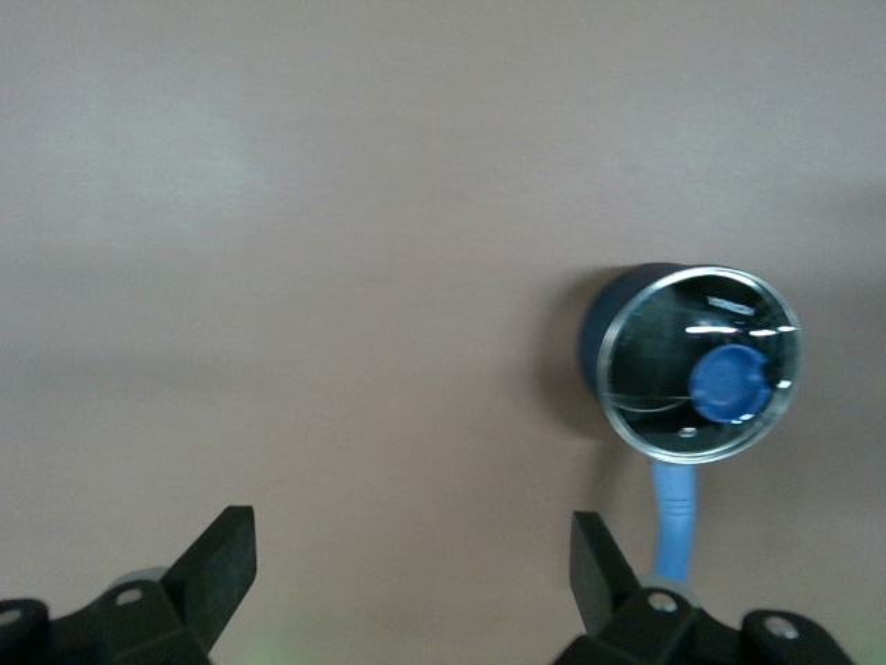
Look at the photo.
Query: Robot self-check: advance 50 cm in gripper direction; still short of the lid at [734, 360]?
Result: No
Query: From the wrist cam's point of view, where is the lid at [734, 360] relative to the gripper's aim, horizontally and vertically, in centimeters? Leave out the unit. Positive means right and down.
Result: (+22.5, -2.5)
